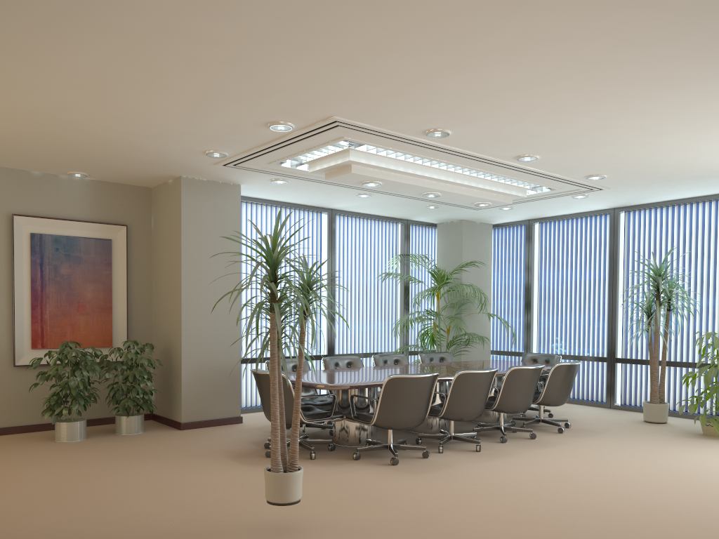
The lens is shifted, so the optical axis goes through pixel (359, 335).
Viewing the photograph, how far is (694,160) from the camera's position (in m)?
6.47

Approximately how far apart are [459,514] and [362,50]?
10.3ft

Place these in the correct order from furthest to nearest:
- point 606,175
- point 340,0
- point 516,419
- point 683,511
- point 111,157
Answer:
point 516,419
point 606,175
point 111,157
point 683,511
point 340,0

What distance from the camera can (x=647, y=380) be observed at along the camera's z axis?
915 centimetres

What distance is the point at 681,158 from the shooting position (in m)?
6.41

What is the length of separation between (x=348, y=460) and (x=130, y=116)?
362 cm

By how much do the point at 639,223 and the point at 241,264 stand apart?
5.87 meters

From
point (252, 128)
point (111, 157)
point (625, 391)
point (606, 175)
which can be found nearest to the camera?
point (252, 128)

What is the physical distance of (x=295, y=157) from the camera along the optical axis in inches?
258

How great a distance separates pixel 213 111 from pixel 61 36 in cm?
147

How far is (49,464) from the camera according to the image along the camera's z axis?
5725 mm

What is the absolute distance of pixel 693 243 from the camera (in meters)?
8.58

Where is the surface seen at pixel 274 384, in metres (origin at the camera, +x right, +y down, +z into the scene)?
(-0.53, 0.31, 3.87)

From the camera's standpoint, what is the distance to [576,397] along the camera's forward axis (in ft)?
32.7

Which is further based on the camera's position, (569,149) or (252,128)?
(569,149)

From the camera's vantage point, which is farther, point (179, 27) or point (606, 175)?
point (606, 175)

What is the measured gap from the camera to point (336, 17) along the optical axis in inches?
135

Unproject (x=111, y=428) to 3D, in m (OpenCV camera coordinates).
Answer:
(-3.01, 1.13, 7.53)

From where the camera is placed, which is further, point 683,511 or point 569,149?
point 569,149

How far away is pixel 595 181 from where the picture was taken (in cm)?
750

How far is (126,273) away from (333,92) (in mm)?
4396

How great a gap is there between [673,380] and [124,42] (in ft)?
26.6

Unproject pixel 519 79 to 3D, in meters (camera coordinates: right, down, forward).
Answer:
(1.11, -1.77, 4.29)
